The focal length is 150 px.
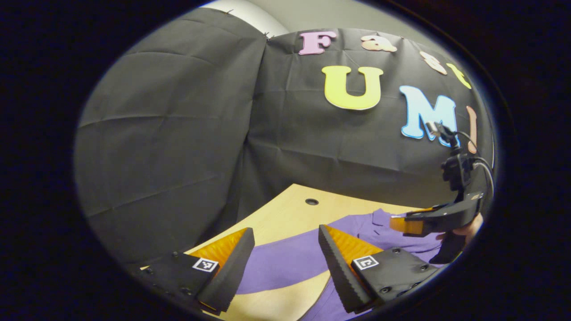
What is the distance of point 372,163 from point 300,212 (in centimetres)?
43.4

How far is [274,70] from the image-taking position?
711 millimetres

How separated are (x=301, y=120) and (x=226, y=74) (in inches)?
20.59

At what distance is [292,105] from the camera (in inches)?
28.14

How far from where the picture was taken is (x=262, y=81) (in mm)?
757

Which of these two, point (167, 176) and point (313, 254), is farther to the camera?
point (167, 176)

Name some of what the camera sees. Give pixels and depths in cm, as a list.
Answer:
- outstretched sleeve (285,263): 21.7 cm
- table (290,209): 45.7 cm

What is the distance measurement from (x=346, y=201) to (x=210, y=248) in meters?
0.566

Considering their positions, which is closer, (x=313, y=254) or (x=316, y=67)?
(x=313, y=254)

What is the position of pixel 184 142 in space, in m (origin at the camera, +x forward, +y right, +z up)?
(0.540, -0.472, 0.111)

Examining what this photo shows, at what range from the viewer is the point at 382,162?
0.569 meters

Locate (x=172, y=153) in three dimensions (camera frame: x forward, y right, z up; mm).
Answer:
(496, -512, 55)

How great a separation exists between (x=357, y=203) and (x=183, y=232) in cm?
92.4

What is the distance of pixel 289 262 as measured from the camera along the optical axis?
222mm

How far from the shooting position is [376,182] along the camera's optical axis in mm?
595

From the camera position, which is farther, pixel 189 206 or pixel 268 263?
pixel 189 206

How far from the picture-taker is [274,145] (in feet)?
2.636

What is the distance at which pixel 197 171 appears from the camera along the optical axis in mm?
640
